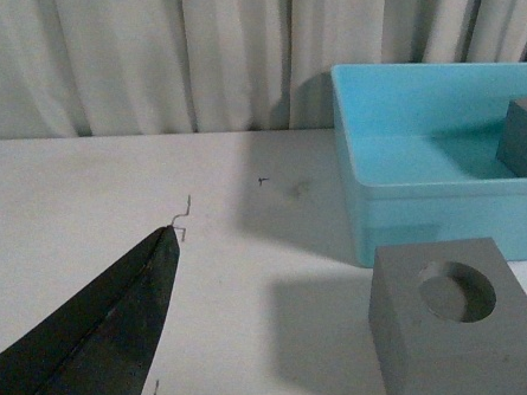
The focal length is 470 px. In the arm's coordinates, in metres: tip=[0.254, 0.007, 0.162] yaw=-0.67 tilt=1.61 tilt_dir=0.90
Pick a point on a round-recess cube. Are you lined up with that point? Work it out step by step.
Round-recess cube: at (450, 326)
Going straight down, the gripper lands: below the image
Error right in the image ≈ 0.078 m
Error up in the image ≈ 0.117 m
Image right, in the arm's axes = (cos(yaw), sin(yaw)) = (cos(-0.67), sin(-0.67)) = (0.784, -0.621)
Image up, in the arm's axes = (-sin(yaw), cos(yaw)) = (0.621, 0.784)
Move = error right · image right + error up · image up = 0.078 · (0.784, -0.621) + 0.117 · (0.621, 0.784) = (0.134, 0.043) m
Target = tip + move = (0.254, 0.007) + (0.134, 0.043) = (0.388, 0.050) m
Distance to move = √(0.134² + 0.043²) = 0.141 m
Lined up (within 0.02 m)? 0.141 ≥ 0.02, so no
